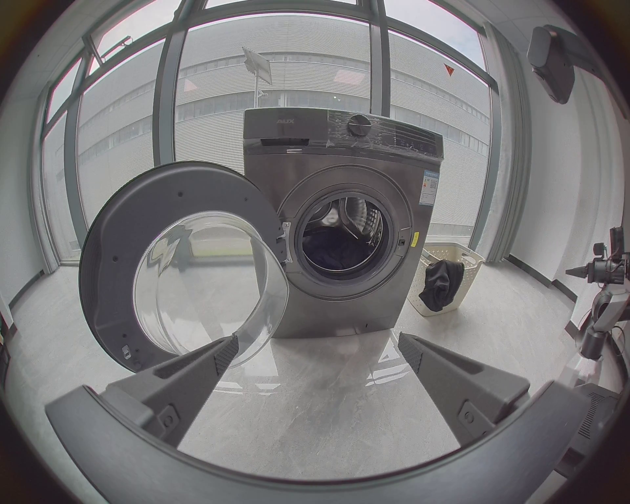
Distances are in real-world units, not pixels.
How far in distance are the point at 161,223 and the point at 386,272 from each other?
2.088ft

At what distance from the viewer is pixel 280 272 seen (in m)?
0.35

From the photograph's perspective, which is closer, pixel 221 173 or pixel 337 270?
pixel 221 173

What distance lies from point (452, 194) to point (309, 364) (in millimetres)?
1847

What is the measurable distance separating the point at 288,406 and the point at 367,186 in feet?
2.45

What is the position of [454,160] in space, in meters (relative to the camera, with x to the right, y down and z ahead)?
(1.290, -0.834, 1.195)

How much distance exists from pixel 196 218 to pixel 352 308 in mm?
599

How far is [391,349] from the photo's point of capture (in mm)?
657

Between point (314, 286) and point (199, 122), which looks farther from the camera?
point (199, 122)

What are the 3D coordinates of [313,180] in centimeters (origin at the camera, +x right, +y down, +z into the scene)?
(-0.2, -18.8, 43.7)

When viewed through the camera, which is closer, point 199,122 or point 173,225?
point 173,225

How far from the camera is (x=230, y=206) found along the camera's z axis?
0.29 metres

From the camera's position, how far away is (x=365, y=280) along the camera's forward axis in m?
0.60

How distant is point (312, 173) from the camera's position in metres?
0.43

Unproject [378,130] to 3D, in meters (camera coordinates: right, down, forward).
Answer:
(0.171, -0.320, 0.382)

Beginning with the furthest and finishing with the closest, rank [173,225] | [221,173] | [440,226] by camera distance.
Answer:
[440,226], [221,173], [173,225]

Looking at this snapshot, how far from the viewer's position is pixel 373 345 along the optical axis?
27.08 inches

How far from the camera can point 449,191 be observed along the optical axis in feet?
4.35

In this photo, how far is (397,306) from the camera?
67.9 cm

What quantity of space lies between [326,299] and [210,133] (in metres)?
1.29

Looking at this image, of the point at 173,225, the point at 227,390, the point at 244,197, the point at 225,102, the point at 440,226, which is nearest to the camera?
the point at 173,225

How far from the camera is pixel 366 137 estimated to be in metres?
0.38

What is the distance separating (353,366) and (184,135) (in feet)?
5.62
